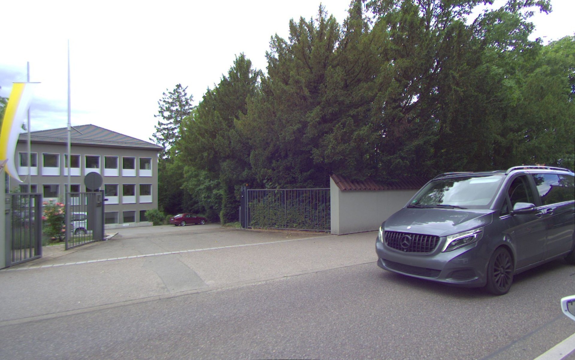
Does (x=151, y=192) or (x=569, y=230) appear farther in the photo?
(x=151, y=192)

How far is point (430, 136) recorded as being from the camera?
10283 millimetres

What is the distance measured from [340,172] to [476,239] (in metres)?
6.33

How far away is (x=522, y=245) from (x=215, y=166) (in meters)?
13.6

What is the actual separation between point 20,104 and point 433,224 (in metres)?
14.7

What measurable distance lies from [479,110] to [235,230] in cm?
1049

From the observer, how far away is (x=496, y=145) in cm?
2162

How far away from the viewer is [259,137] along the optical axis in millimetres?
12882

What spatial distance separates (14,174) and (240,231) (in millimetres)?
8797

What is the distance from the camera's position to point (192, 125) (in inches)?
641

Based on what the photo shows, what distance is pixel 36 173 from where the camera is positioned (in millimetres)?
34668

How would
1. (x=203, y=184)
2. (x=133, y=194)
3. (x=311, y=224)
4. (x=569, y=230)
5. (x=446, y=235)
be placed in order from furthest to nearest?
1. (x=133, y=194)
2. (x=203, y=184)
3. (x=311, y=224)
4. (x=569, y=230)
5. (x=446, y=235)

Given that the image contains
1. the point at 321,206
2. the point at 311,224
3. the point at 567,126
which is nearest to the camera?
the point at 311,224

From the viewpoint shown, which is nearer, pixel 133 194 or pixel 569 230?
pixel 569 230

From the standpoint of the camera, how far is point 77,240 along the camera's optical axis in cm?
949

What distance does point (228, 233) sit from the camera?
10222mm

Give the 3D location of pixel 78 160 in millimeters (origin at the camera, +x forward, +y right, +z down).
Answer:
(37154, -26604, -2554)

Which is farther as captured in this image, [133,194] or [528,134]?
[133,194]

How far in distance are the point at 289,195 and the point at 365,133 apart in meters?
3.71

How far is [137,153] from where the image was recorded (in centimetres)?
4090

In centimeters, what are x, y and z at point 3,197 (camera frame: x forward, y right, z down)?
(634, -616, 32)

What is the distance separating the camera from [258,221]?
12410 millimetres

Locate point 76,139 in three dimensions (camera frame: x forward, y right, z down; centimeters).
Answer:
(3630, -2623, -497)
